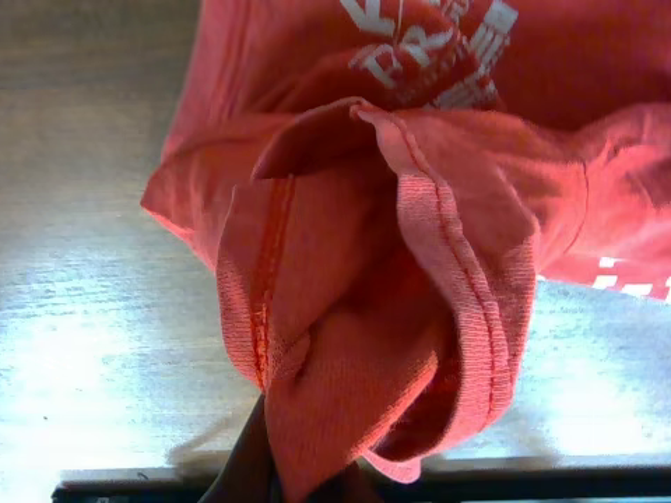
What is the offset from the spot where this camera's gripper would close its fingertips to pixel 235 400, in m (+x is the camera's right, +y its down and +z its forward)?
(-0.065, 0.077, 0.237)

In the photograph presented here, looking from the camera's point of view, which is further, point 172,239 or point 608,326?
point 608,326

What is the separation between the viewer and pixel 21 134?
0.240 meters

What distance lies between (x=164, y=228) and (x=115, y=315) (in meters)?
0.076

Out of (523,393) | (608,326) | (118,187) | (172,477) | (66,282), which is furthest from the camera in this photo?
(172,477)

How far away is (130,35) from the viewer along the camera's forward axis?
0.224 m

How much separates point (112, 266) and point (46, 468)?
21.3cm

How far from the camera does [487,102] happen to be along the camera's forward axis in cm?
24.2

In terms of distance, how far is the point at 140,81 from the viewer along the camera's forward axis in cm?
23.3

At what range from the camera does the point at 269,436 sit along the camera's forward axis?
0.071 m

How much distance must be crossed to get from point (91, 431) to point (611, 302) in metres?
0.387

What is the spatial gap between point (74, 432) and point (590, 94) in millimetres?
418

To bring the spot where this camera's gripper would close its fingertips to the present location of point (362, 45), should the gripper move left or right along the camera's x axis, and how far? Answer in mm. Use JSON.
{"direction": "right", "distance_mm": 22}

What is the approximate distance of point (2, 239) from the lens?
0.876 ft

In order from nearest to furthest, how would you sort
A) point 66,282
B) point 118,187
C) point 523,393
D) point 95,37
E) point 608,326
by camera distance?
point 95,37
point 118,187
point 66,282
point 608,326
point 523,393

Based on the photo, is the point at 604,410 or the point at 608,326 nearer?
the point at 608,326

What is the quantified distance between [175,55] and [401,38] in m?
0.116

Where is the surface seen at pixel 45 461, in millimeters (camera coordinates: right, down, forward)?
(-240, 175, 353)

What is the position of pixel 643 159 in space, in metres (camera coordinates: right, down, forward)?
(0.155, -0.046, 0.241)

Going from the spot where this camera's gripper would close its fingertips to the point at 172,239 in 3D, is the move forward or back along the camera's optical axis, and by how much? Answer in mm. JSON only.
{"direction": "forward", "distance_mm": 179}

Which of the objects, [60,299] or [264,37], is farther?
[60,299]

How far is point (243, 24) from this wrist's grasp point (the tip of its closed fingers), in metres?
0.198

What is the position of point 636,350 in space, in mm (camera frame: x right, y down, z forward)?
(205, 67, 326)

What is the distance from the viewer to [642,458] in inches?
14.76

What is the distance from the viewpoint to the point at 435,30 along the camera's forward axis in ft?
0.739

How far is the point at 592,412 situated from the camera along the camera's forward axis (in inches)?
13.82

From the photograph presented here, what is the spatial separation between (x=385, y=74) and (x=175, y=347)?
8.71 inches
